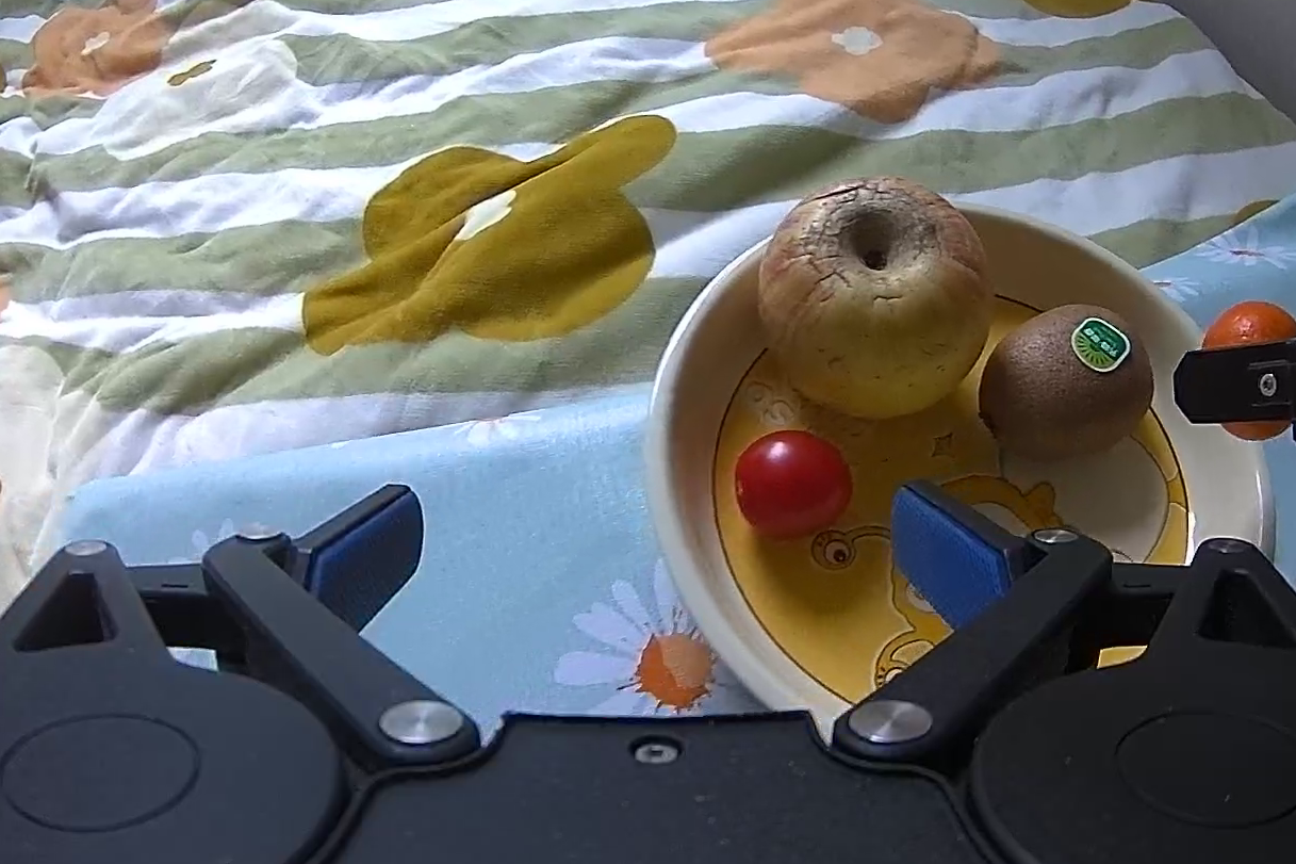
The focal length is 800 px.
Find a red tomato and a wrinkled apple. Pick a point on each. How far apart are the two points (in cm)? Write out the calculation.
Red tomato: pixel (793, 483), depth ≈ 21.0 cm
Wrinkled apple: pixel (873, 297), depth ≈ 20.7 cm
Offset in the image plane ≈ 5.4 cm
Depth offset = 21.0 - 20.7 = 0.3 cm
Distance = sqrt(offset in the image plane^2 + depth offset^2) = sqrt(5.4^2 + 0.3^2) = 5.4 cm
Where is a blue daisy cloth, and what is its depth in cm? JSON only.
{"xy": [508, 503], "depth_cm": 24.1}
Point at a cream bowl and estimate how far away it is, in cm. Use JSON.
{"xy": [1233, 483], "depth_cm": 20.1}
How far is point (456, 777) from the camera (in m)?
0.055
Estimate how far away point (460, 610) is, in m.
0.217
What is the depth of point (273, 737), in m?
0.055
